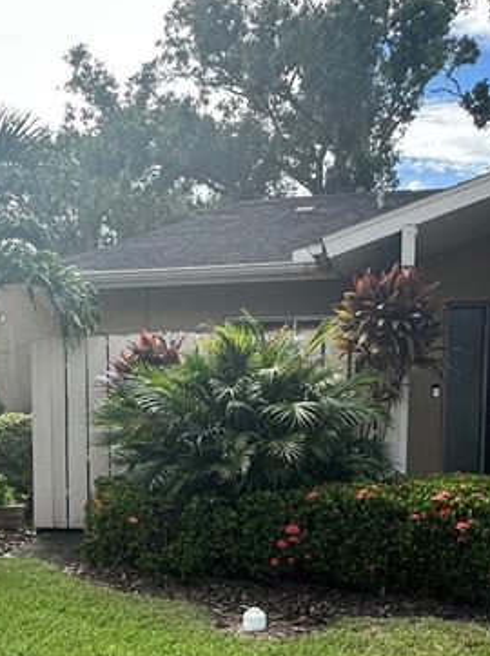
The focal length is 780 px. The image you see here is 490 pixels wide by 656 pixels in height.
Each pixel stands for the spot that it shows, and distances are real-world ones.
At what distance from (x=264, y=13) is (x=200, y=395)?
76.5 ft

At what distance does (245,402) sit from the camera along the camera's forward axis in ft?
18.9

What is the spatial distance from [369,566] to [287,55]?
23.6 meters

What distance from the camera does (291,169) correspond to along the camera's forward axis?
27.1 m

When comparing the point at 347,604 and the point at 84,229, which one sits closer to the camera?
the point at 347,604

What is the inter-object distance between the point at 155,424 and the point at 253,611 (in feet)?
6.30

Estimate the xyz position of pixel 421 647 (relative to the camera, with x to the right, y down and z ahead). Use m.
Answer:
(0.97, 1.73, 4.04)

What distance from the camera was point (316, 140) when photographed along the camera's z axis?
26.6m

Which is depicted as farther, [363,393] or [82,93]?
[82,93]

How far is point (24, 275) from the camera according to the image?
7182 millimetres

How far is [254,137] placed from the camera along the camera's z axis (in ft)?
89.4

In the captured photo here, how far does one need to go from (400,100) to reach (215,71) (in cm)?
613

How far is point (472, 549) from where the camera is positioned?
4858mm

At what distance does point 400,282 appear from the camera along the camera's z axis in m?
6.57

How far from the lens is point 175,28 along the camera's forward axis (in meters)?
27.8

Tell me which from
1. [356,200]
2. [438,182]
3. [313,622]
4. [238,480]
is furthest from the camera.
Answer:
[438,182]

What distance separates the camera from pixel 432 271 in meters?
8.87

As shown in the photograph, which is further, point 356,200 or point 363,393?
point 356,200

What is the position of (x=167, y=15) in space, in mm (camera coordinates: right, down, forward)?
(-2573, -9969, 27689)

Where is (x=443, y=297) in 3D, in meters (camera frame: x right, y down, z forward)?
(2.17, -0.30, 8.82)

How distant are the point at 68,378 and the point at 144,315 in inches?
109

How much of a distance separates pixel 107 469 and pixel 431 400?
386 centimetres

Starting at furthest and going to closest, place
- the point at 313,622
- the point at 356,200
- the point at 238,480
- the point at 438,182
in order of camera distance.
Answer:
1. the point at 438,182
2. the point at 356,200
3. the point at 238,480
4. the point at 313,622
